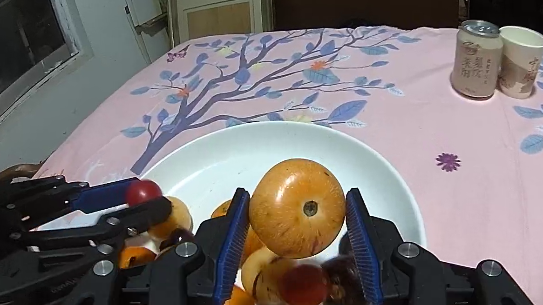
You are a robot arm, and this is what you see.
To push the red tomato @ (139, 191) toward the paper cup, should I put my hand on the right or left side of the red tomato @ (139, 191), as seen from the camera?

left

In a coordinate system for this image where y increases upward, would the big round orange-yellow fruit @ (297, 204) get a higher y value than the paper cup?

no

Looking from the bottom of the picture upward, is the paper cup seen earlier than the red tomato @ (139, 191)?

no

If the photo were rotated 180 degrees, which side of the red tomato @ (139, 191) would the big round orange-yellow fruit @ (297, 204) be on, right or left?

left

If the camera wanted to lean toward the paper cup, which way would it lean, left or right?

right

